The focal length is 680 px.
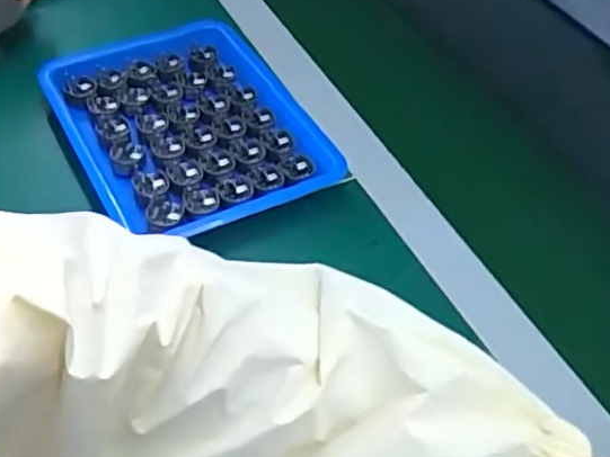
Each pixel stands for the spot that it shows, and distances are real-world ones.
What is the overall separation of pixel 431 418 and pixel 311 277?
0.102 metres

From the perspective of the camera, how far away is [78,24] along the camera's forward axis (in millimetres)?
645

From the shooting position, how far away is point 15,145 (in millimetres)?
605

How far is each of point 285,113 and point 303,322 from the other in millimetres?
238

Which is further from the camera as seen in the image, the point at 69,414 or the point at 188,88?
the point at 188,88

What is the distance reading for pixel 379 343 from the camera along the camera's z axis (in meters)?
0.329

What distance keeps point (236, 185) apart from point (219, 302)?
181mm

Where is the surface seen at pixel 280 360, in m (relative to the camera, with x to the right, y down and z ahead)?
(-0.013, 0.063, 0.326)

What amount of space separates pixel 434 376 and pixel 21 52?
18.64 inches

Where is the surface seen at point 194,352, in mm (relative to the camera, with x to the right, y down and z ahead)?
(-54, 59, 321)

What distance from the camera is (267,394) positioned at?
12.91 inches

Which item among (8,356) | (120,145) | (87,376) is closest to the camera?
(8,356)

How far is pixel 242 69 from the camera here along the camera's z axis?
567 mm

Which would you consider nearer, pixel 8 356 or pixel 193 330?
pixel 8 356

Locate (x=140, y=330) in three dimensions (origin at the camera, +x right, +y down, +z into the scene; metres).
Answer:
(-0.074, 0.045, 0.297)

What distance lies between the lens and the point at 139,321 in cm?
29.9

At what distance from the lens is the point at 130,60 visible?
1.832ft

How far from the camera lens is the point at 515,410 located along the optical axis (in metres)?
0.331

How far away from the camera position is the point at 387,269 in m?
0.482

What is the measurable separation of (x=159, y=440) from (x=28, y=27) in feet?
1.468

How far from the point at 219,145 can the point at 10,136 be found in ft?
0.750

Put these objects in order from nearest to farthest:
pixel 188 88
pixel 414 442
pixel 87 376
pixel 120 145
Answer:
pixel 87 376, pixel 414 442, pixel 120 145, pixel 188 88

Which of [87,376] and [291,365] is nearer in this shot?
[87,376]
